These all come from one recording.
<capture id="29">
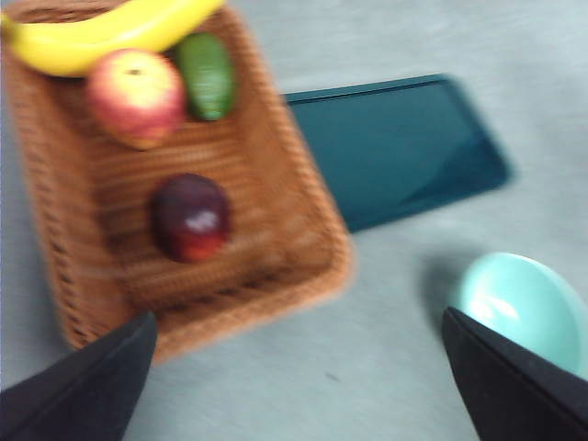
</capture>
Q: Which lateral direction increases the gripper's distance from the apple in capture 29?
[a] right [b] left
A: [a] right
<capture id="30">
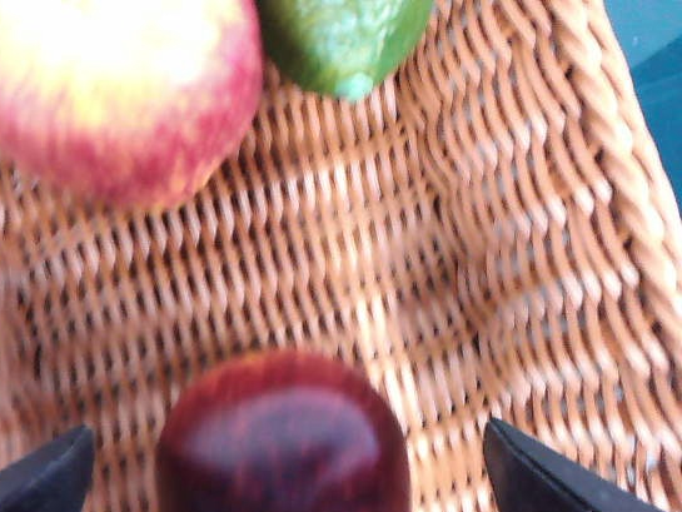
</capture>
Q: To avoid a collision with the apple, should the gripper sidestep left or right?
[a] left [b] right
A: [b] right
